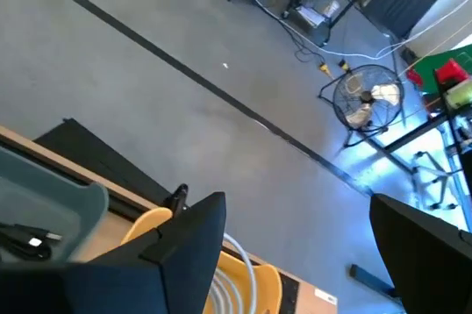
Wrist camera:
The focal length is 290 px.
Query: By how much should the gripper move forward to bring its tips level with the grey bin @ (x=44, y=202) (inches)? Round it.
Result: The grey bin @ (x=44, y=202): 8 inches.
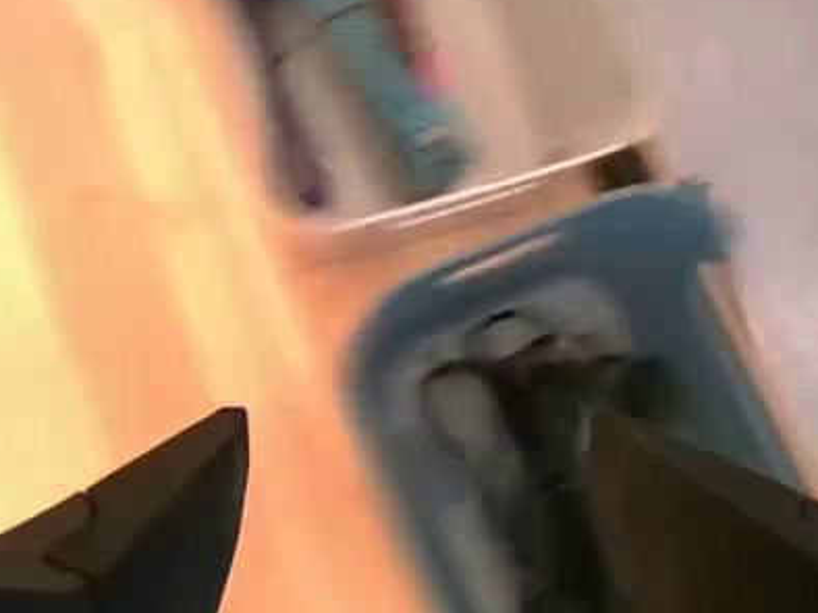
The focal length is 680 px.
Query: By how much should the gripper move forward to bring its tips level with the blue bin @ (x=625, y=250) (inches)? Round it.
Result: The blue bin @ (x=625, y=250): 6 inches.
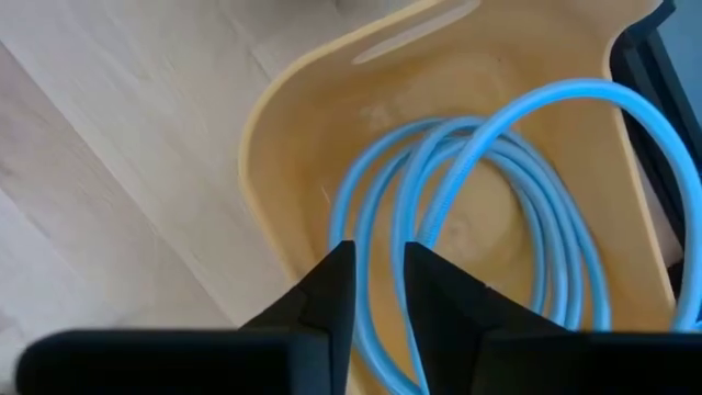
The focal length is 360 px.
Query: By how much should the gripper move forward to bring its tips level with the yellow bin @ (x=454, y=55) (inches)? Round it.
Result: The yellow bin @ (x=454, y=55): 4 inches.
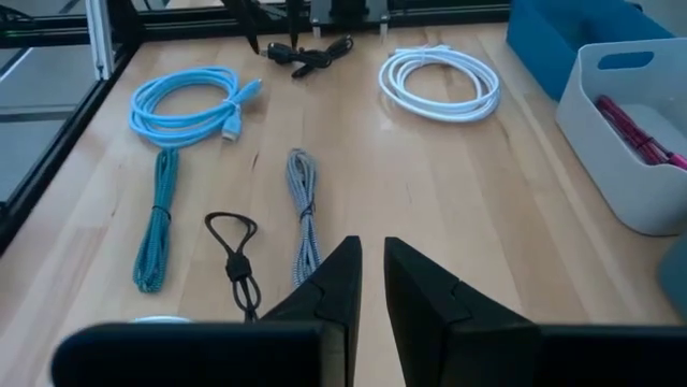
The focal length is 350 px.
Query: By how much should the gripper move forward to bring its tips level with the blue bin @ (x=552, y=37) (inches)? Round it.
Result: The blue bin @ (x=552, y=37): 14 inches.
